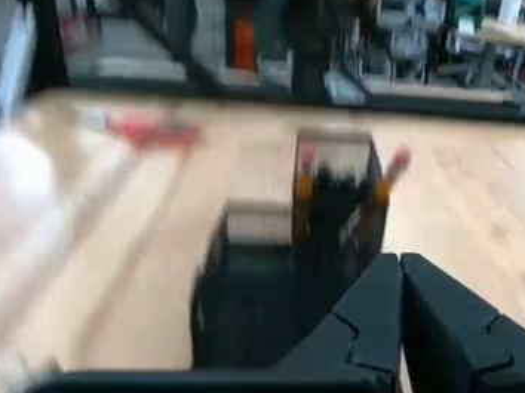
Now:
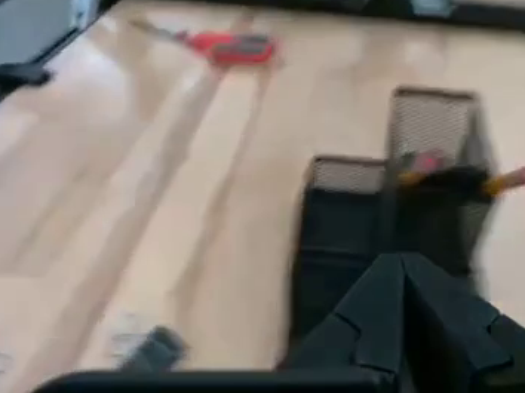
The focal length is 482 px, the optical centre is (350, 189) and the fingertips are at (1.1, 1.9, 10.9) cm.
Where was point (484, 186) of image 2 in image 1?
[376, 188]
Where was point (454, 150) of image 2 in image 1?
[356, 175]
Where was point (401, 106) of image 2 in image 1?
[311, 149]
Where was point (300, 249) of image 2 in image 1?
[206, 289]
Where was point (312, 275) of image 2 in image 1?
[215, 307]
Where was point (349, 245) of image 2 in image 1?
[256, 282]
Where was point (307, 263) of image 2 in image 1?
[215, 298]
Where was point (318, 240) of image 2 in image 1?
[225, 280]
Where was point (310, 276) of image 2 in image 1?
[213, 309]
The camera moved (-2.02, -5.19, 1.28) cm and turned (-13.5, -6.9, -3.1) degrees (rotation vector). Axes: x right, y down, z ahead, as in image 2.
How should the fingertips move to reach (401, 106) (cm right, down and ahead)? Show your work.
Same point in image 1: (311, 149)
Lens distortion: small
With the camera's turn undone = (311, 149) rotated by (13.5, 6.9, 3.1) degrees = (374, 30)
Parallax in y = 30 − 106 = -76 px
Pixels from centre = 30 − 189 = -159 px
Depth = (focal length × move down − pixels from centre × move ahead) ÷ parallax = (482 × (-5.19) − (-159) × 1.28) ÷ (-76) = (-2501.58 − (-203.52)) ÷ (-76) = -2298.06 ÷ (-76) = 30.2 cm
Right of the camera = (x − centre x) × depth ÷ focal length = (401 − 350) × 30.2 ÷ 482 = 3.2 cm
Down from the camera = (y − centre y) × depth ÷ focal length = (106 − 189) × 30.2 ÷ 482 = -5.2 cm
Offset = (right, down, depth) − fingertips = (3.2, -5.2, 30.2) − (1.1, 1.9, 10.9) = (2.1, -7.1, 19.3) cm
Would the fingertips close on that exact spot? no
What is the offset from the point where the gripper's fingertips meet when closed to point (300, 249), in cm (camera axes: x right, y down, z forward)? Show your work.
Same point in image 1: (206, 289)
Lens distortion: small
With the camera's turn undone = (206, 289) rotated by (13.5, 6.9, 3.1) degrees = (268, 167)
Parallax in y = 167 − 249 = -82 px
Pixels from centre = 167 − 189 = -22 px
Depth = (focal length × move down − pixels from centre × move ahead) ÷ parallax = (482 × (-5.19) − (-22) × 1.28) ÷ (-82) = (-2501.58 − (-28.16)) ÷ (-82) = -2473.42 ÷ (-82) = 30.2 cm
Right of the camera = (x − centre x) × depth ÷ focal length = (300 − 350) × 30.2 ÷ 482 = -3.1 cm
Down from the camera = (y − centre y) × depth ÷ focal length = (249 − 189) × 30.2 ÷ 482 = 3.8 cm
Offset = (right, down, depth) − fingertips = (-3.1, 3.8, 30.2) − (1.1, 1.9, 10.9) = (-4.2, 1.9, 19.3) cm
Would the fingertips close on that exact spot? no
